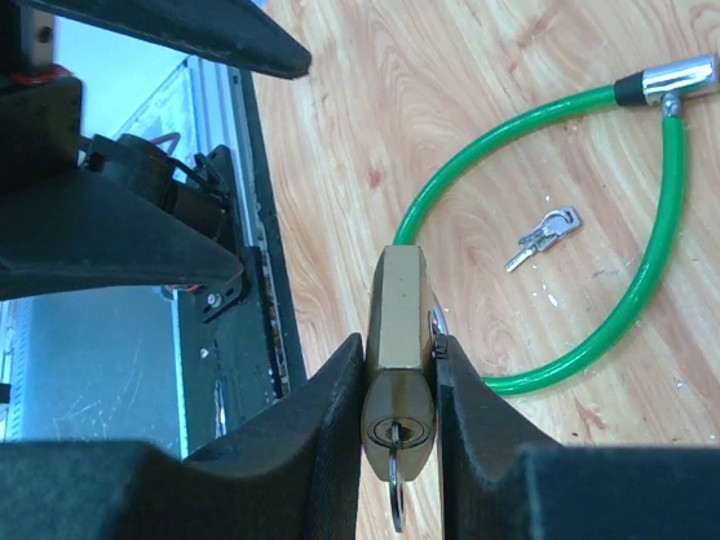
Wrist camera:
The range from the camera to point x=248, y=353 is 0.517 metres.
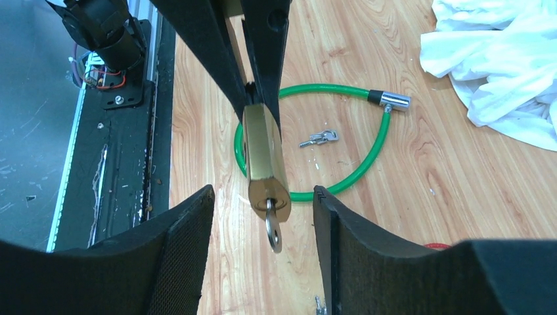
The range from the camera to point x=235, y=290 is 0.339 metres.
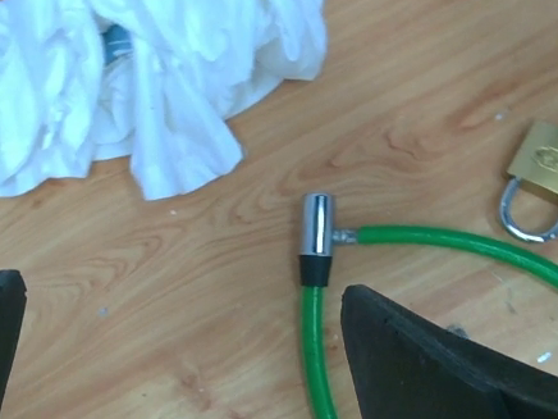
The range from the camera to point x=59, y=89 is 0.334 metres.
